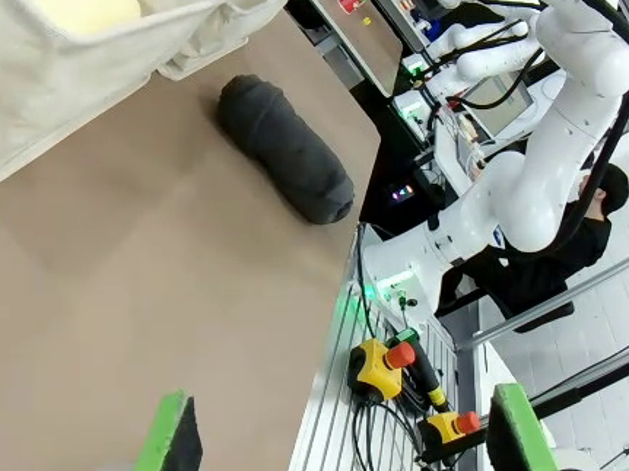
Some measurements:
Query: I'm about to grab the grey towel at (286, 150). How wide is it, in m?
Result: 0.075
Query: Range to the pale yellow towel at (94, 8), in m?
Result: 0.378
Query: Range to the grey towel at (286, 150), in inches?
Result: 23.7
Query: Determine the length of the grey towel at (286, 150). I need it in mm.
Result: 216
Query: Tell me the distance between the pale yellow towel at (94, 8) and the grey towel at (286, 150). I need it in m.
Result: 0.281
